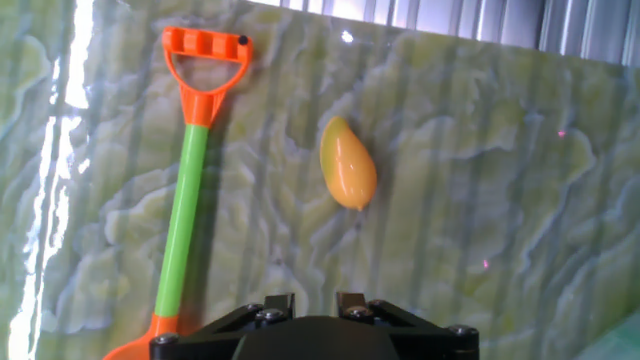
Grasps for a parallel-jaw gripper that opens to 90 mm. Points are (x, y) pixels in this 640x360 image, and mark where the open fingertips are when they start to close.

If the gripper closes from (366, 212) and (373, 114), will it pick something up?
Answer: No

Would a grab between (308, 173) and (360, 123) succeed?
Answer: Yes

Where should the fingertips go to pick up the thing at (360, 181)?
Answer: [[311, 177], [378, 149]]

